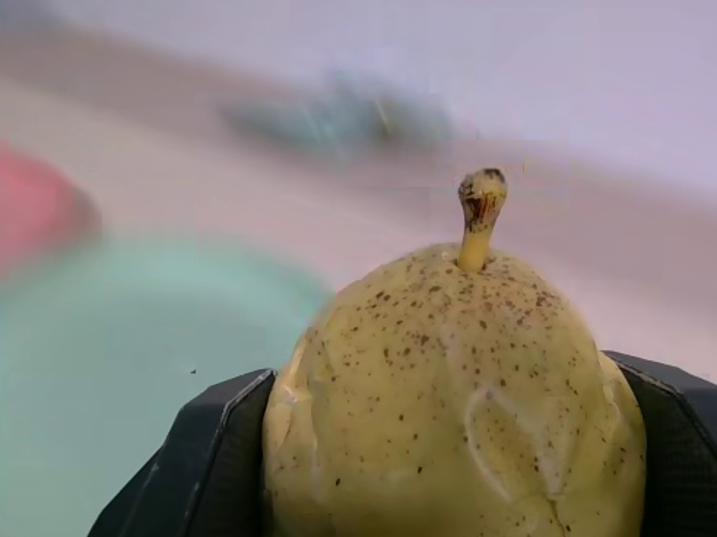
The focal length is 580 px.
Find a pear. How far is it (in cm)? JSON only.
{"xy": [456, 434], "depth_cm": 6.8}
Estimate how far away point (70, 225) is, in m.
0.330
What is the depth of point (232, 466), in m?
0.075
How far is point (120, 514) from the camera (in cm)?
6.3
